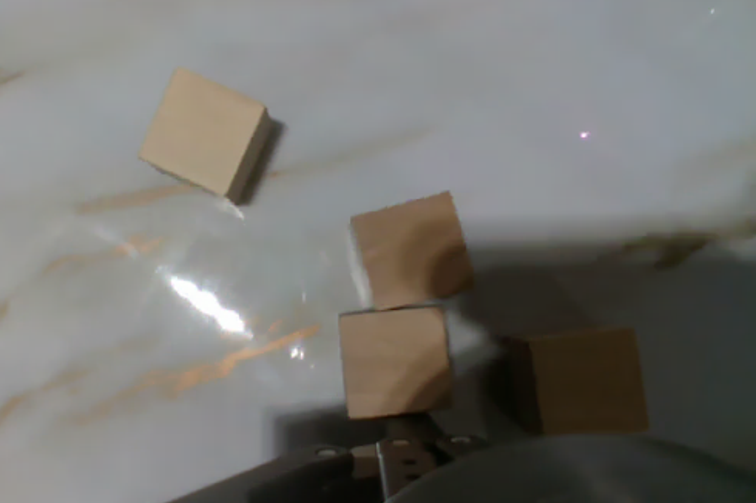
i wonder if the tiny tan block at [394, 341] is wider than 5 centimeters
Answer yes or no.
no
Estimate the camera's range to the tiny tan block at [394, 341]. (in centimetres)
About 19 centimeters from the camera.
